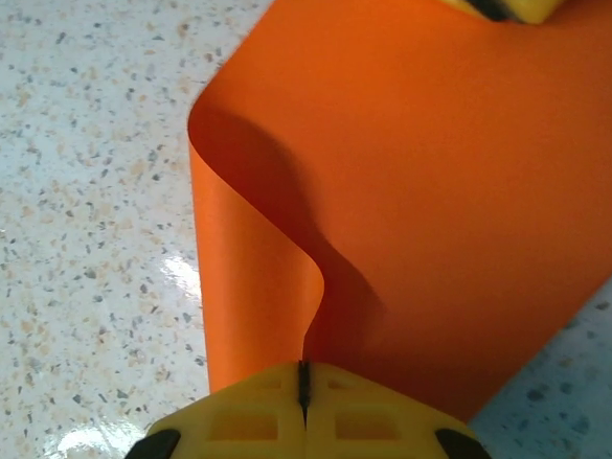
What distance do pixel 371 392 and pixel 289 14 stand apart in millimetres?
91

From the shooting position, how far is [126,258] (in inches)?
4.77

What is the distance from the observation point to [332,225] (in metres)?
0.10

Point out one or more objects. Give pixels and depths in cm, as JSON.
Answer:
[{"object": "paper", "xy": [435, 187], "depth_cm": 9.1}]

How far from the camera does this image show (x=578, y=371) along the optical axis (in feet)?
0.28

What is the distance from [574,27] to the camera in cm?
8.3

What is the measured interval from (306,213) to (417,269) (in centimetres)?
2.9

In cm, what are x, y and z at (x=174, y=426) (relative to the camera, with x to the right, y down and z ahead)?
(-2.1, 3.1, 6.4)

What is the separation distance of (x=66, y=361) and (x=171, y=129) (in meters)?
0.08

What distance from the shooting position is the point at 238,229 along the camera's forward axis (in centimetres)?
10.3

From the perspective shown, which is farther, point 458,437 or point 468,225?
point 468,225

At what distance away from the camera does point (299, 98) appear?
10.1 centimetres

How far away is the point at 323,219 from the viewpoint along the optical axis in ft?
0.33

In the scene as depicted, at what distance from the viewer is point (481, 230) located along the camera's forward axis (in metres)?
0.09

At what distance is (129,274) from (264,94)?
66 millimetres

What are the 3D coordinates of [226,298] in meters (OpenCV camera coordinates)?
(-0.020, 0.017, 0.103)

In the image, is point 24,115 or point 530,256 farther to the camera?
point 24,115

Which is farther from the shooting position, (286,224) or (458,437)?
(286,224)
